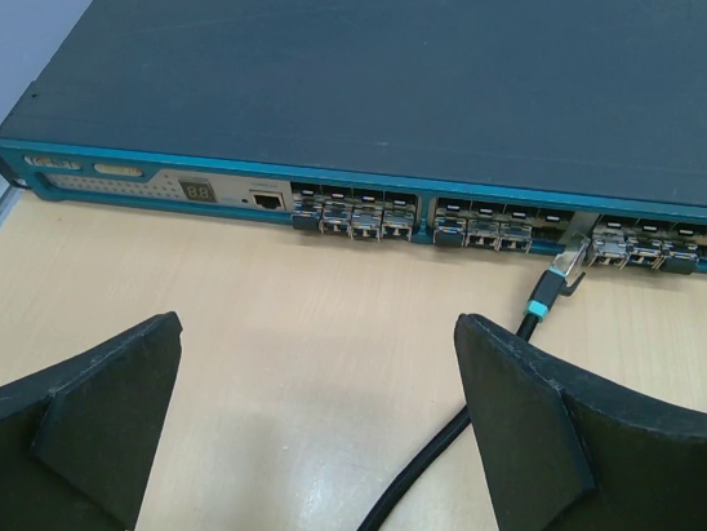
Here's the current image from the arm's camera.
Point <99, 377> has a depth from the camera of 10 cm.
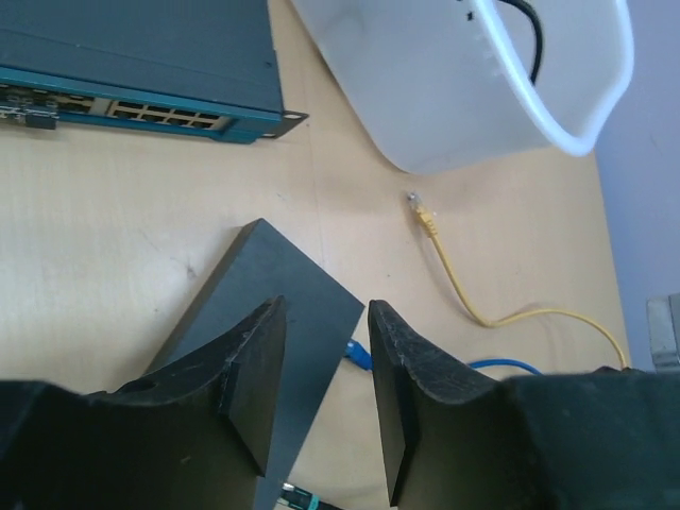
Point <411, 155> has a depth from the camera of 34 cm.
